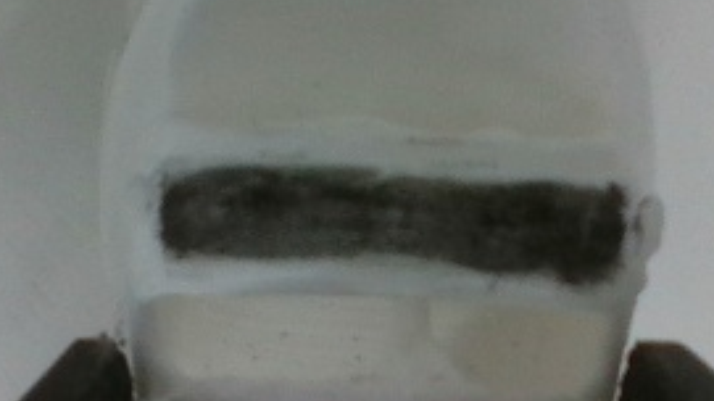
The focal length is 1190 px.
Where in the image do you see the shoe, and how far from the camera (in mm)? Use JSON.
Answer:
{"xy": [378, 233], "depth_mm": 102}

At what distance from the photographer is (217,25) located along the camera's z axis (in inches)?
4.18

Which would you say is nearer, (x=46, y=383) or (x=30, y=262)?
(x=46, y=383)

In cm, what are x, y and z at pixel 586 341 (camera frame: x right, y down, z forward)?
(2.0, 1.2, 10.6)

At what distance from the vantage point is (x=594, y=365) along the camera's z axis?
107 millimetres

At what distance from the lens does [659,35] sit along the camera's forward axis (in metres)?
0.144

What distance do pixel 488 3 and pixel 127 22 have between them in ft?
0.159

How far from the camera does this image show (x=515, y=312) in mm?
104

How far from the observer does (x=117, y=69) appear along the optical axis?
13.7 cm

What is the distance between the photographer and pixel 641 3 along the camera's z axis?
5.58 inches

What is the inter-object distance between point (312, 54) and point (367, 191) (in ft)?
0.044

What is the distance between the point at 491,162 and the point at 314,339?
22mm

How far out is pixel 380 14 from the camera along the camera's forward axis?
10.6cm

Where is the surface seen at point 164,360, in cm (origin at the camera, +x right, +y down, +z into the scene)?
(-1.7, 1.4, 10.5)

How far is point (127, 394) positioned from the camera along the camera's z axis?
4.43 inches

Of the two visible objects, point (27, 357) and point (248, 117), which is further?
point (27, 357)

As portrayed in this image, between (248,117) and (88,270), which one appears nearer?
(248,117)
